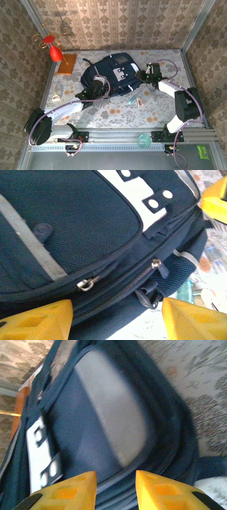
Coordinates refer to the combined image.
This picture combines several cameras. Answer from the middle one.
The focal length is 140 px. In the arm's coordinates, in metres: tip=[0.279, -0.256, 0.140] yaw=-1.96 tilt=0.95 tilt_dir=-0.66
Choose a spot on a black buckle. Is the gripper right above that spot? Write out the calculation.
Black buckle: pixel (147, 297)
Where the gripper would land: (106, 308)
Offset right in the image ≈ 0.054 m
Offset up in the image ≈ 0.015 m
Image right, in the arm's axes = (cos(yaw), sin(yaw)) = (cos(-1.96), sin(-1.96)) = (-0.379, -0.925)
Image up, in the arm's axes = (-sin(yaw), cos(yaw)) = (0.925, -0.379)
Move = offset right × image right + offset up × image up = 0.054 × (-0.379, -0.925) + 0.015 × (0.925, -0.379) = (-0.007, -0.056) m
New position = tip + move = (0.279, -0.256) + (-0.007, -0.056) = (0.272, -0.312) m
Distance to move = √((-0.007)² + (-0.056)²) = 0.056 m
Lined up (within 0.02 m)? 0.056 ≥ 0.02, so no
